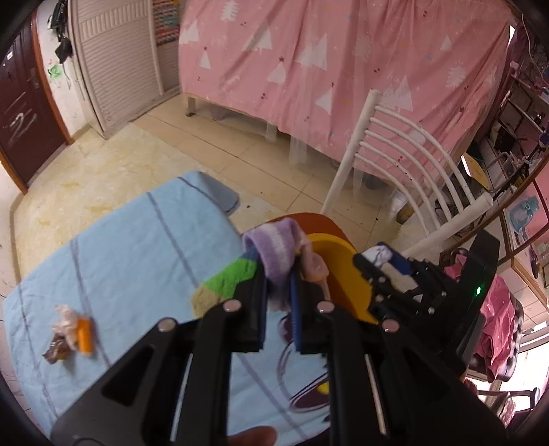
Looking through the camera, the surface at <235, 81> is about 1202 millimetres away.
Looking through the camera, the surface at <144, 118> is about 1647 millimetres away.
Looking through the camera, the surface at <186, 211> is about 277 millimetres away.
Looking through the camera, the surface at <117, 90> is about 1258 millimetres away.
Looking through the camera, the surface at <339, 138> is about 1123 millimetres away.
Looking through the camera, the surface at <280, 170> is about 1408 millimetres away.
